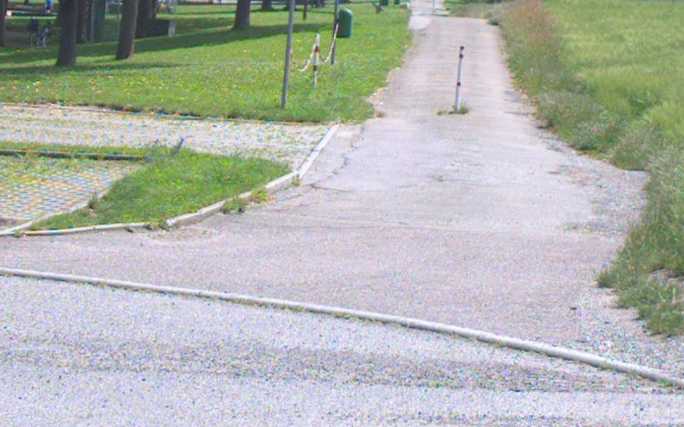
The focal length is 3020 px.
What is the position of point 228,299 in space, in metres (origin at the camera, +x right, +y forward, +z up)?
(-0.69, 18.38, -0.52)

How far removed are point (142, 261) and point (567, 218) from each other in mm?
6254

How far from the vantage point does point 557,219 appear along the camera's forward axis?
26074 mm

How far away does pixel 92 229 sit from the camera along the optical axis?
23939 millimetres

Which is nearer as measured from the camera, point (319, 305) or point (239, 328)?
point (239, 328)

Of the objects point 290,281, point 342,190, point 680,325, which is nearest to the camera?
point 680,325

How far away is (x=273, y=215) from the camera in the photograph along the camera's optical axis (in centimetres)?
2615

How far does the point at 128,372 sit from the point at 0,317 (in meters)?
3.06

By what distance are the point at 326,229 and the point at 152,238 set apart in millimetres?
1996

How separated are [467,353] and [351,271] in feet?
16.0

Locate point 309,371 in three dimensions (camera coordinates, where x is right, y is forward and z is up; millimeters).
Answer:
(-156, 14442, -749)

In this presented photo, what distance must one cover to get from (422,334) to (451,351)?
943mm

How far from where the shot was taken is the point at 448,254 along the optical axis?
21955 millimetres

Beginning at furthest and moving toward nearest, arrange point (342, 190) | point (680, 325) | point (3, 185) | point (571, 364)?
point (342, 190) > point (3, 185) > point (680, 325) > point (571, 364)

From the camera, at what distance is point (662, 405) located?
13408 millimetres

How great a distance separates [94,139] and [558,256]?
40.7 ft

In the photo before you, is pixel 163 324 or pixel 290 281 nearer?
pixel 163 324

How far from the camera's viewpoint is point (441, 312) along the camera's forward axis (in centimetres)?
1758

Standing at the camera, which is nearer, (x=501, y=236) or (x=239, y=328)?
(x=239, y=328)

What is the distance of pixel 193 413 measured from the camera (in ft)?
41.8

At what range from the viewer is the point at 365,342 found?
15.9m

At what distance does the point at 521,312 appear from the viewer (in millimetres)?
17496

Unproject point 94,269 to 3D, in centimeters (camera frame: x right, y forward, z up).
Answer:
(-165, 2015, -37)
